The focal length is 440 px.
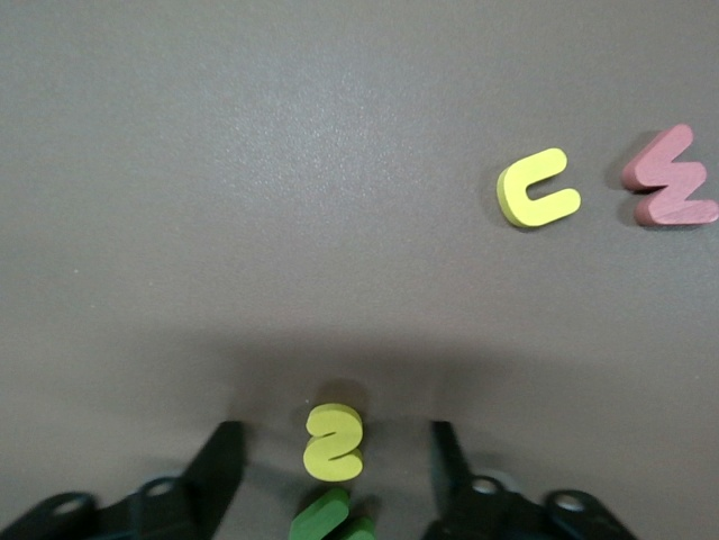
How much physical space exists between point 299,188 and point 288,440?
89mm

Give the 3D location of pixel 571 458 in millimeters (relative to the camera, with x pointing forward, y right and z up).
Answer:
(159, 76, -67)

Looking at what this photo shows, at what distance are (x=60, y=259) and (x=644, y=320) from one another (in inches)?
8.17

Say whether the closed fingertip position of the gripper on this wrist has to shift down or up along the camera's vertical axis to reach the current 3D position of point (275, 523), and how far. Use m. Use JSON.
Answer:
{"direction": "down", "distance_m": 0.027}

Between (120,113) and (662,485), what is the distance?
9.26 inches

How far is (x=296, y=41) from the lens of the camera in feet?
0.485

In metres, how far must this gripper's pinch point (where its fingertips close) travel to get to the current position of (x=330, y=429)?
0.018

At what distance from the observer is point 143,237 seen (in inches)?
5.85

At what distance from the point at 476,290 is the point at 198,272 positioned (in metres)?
0.097

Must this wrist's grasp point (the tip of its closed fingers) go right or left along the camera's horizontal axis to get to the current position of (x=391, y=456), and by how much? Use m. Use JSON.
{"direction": "right", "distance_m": 0.021}

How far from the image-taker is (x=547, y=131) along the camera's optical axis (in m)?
0.153

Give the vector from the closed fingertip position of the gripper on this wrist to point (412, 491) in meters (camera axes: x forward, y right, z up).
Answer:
(-0.007, 0.028, -0.016)

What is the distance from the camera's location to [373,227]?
5.98 inches

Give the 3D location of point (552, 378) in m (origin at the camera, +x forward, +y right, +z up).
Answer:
(0.157, 0.068, -0.037)

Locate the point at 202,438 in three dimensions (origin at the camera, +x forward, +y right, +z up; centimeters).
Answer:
(15.3, -5.6, -5.7)

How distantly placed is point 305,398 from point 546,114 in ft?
0.432

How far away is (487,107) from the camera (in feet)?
0.498

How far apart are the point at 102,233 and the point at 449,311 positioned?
0.403 ft

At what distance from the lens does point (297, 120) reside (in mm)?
149

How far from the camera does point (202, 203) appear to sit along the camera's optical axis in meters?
0.149

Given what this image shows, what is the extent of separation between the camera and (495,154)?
0.153 metres

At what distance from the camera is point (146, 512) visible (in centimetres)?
10.1
